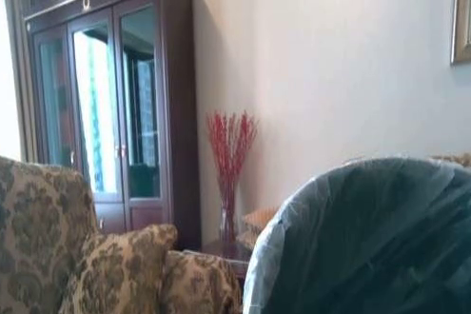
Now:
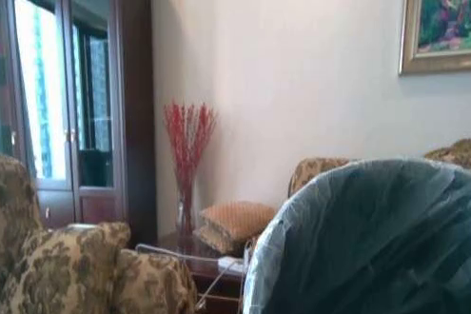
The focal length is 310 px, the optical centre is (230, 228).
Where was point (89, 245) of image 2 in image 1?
[140, 245]
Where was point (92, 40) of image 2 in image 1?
[139, 63]
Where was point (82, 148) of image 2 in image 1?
[131, 163]
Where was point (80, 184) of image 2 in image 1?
[130, 195]
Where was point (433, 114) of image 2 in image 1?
out of view
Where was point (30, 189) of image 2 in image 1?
[88, 197]
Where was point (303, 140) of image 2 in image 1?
[346, 141]
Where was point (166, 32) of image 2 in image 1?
[208, 47]
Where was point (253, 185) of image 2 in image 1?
[295, 189]
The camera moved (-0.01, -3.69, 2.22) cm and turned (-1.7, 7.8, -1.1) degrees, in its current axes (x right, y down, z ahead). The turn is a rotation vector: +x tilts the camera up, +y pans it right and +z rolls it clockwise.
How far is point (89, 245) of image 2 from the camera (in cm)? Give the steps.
Same point in image 1: (140, 245)
Lens distortion: small
Corrected for the turn = (140, 245) rotated by (1.7, -7.8, 1.1) degrees = (92, 234)
Disparity in y = 234 - 245 = -11 px
Pixels from centre = 234 - 228 = 6 px
Depth = (focal length · move down - pixels from centre · move ahead) / disparity = (310 · (-3.69) - 6 · 2.22) / (-11) = (-1143.9 - 13.32) / (-11) = -1157.22 / (-11) = 105.2 cm
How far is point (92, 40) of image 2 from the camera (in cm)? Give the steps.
Same point in image 1: (139, 63)
Lens distortion: small, but non-square pixels can throw off triangulation
Depth by eye ≈ 221.5 cm
